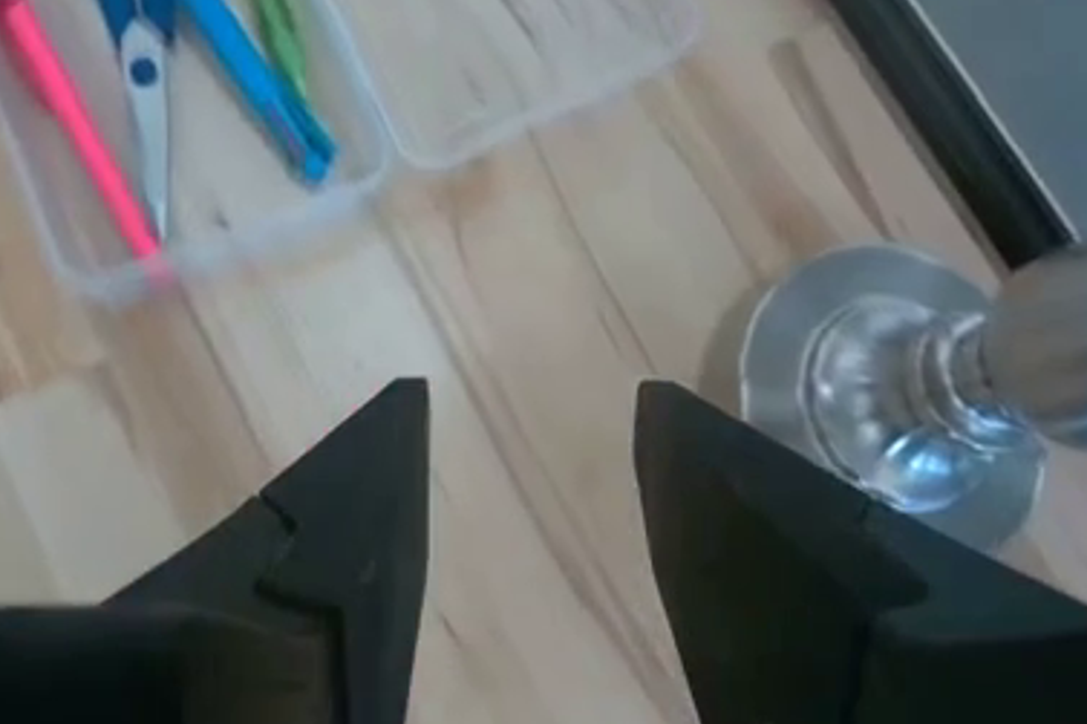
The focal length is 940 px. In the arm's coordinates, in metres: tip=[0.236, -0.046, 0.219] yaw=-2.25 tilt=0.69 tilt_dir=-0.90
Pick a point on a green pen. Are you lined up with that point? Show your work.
Green pen: pixel (275, 12)
Where the gripper would land if it went straight down: (360, 509)
Offset right in the image ≈ -0.042 m
Offset up in the image ≈ 0.195 m
Image right, in the arm's axes = (cos(yaw), sin(yaw)) = (cos(-2.25), sin(-2.25)) = (-0.628, -0.778)
Image up, in the arm's axes = (-sin(yaw), cos(yaw)) = (0.778, -0.628)
Move = offset right × image right + offset up × image up = -0.042 × (-0.628, -0.778) + 0.195 × (0.778, -0.628) = (0.178, -0.090) m
New position = tip + move = (0.236, -0.046) + (0.178, -0.090) = (0.414, -0.136) m
Distance to move = √(0.178² + (-0.090)²) = 0.199 m
Lined up (within 0.02 m)? 0.199 ≥ 0.02, so no
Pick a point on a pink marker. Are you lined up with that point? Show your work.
Pink marker: pixel (18, 21)
Where the gripper would land if it went straight down: (360, 509)
Offset right in the image ≈ -0.137 m
Offset up in the image ≈ 0.178 m
Image right, in the arm's axes = (cos(yaw), sin(yaw)) = (cos(-2.25), sin(-2.25)) = (-0.628, -0.778)
Image up, in the arm's axes = (-sin(yaw), cos(yaw)) = (0.778, -0.628)
Move = offset right × image right + offset up × image up = -0.137 × (-0.628, -0.778) + 0.178 × (0.778, -0.628) = (0.225, -0.005) m
New position = tip + move = (0.236, -0.046) + (0.225, -0.005) = (0.461, -0.051) m
Distance to move = √(0.225² + (-0.005)²) = 0.225 m
Lined up (within 0.02 m)? 0.225 ≥ 0.02, so no
